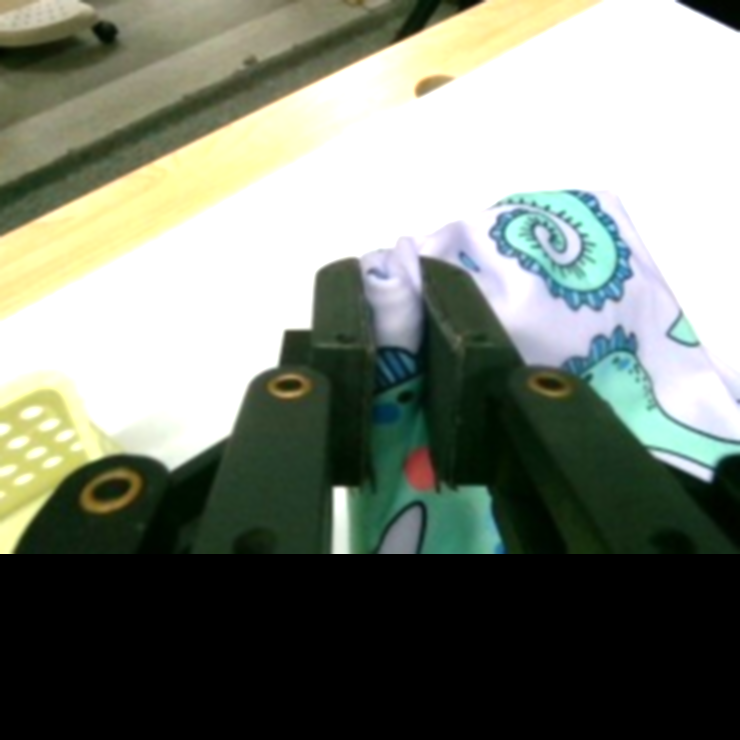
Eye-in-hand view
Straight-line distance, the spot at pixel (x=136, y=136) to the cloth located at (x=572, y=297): 138.8 cm.
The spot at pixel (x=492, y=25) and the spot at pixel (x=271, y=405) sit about 56.6 cm from each other.
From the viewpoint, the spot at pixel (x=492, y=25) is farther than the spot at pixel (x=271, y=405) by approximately 47.5 cm.
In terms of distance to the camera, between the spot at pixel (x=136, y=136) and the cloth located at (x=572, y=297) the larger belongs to the spot at pixel (x=136, y=136).
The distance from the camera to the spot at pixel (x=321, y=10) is 157.9 cm.
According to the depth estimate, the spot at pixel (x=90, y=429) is 21.3 cm from the camera.
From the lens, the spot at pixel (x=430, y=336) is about 9.1 cm away.
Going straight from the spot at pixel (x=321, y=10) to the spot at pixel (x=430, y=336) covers 170.8 cm.
